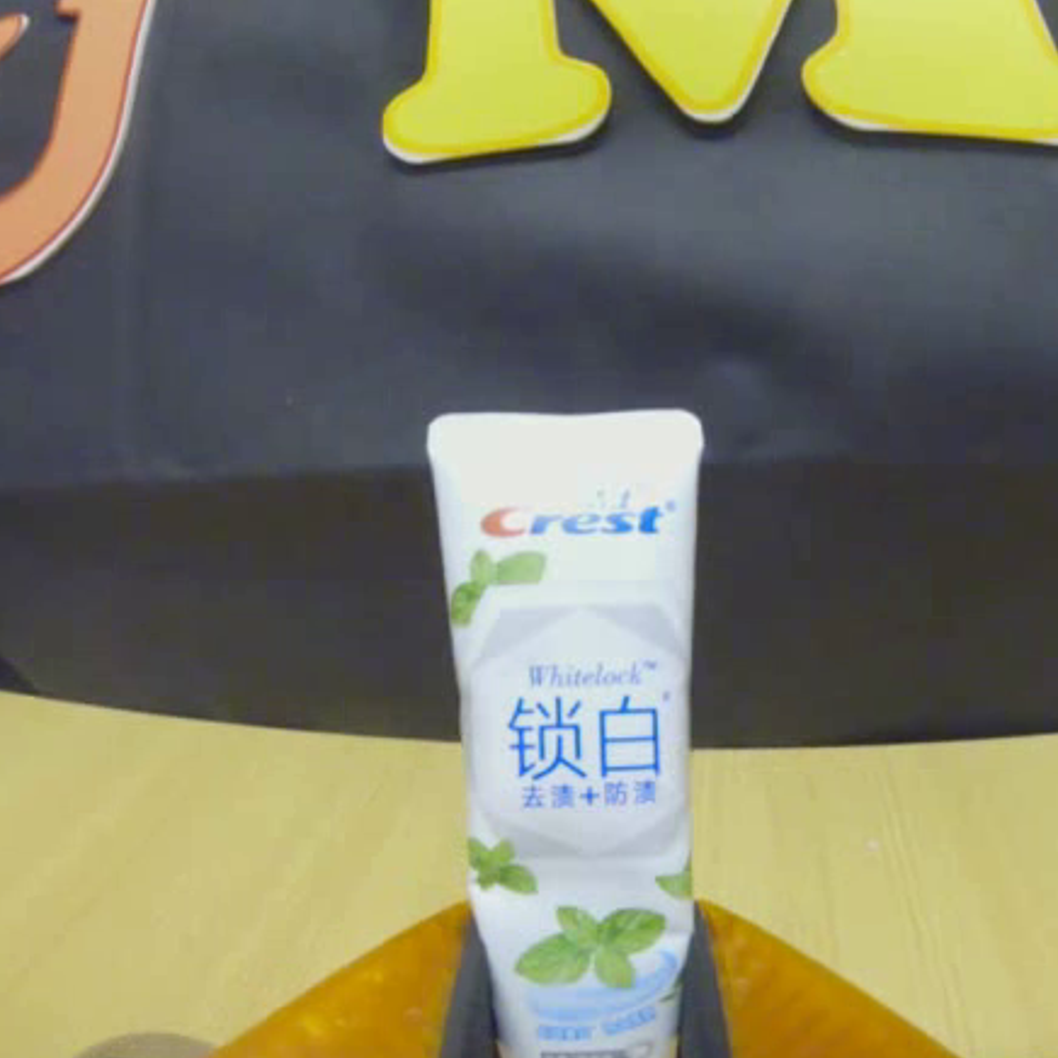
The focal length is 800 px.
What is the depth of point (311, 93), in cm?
32.5
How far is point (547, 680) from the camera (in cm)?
11.4
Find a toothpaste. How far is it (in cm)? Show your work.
Pixel: (578, 755)
Endpoints: (467, 799), (690, 799)
Size in the image = 690 - 467 = 223 px
Real size ~ 3.3 cm
Distance = focal length * real size / size in the image = 800 * 3.3 / 223 = 11.8 cm
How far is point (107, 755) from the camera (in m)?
0.44
